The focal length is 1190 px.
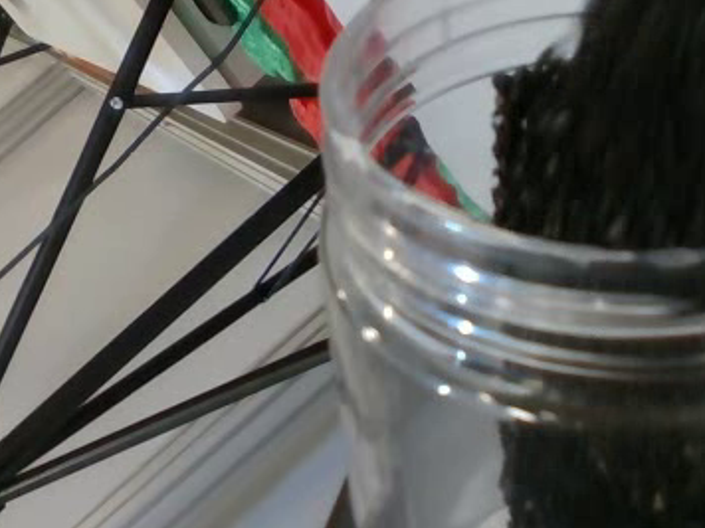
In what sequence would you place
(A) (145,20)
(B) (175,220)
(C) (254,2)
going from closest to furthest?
1. (A) (145,20)
2. (C) (254,2)
3. (B) (175,220)

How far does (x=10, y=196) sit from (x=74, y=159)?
15.2cm

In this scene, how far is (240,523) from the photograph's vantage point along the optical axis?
1.088 meters

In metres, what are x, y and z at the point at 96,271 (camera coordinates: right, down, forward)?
(-0.387, 0.012, 1.801)

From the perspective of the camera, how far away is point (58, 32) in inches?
73.45

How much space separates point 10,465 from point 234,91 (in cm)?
31.8

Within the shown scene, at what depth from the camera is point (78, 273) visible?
1.837 m

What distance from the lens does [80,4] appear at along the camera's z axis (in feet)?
5.101

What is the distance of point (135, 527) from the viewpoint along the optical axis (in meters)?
1.101

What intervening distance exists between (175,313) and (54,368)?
32.14 inches

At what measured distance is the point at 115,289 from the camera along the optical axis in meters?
1.720

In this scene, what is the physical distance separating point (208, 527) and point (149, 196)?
892 mm

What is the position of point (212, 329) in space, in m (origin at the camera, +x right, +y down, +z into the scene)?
(-0.117, 0.055, 1.002)

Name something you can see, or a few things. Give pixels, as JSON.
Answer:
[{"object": "jar", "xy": [618, 333]}]

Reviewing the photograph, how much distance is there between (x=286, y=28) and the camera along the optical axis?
1.046 meters

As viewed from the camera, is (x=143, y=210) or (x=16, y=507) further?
(x=143, y=210)

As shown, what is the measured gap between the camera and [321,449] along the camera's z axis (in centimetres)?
110.1

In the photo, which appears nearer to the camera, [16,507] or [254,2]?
[254,2]
